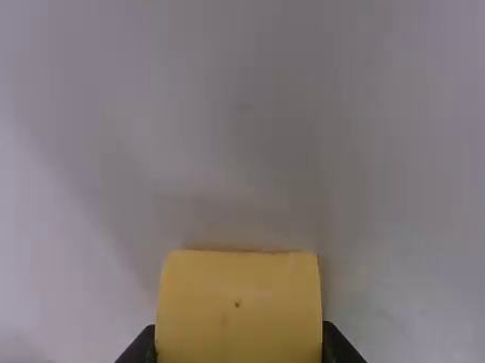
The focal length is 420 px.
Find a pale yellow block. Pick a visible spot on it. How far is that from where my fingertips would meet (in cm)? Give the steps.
Where the fingertips would meet: at (241, 347), depth ≈ 9.5 cm
Pale yellow block: at (240, 322), depth ≈ 8.0 cm
Forward = object depth - fingertip depth = 8.0 - 9.5 = -1.5 cm
Right of the fingertips ≈ 0.0 cm
Down from the fingertips ≈ -1.0 cm
Distance = √(forward² + right² + down²) = √((-1.5)² + 0.0² + (-1.0)²) = 1.8 cm
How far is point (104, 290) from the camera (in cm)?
10.7
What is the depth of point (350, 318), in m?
0.096
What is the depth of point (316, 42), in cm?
7.0
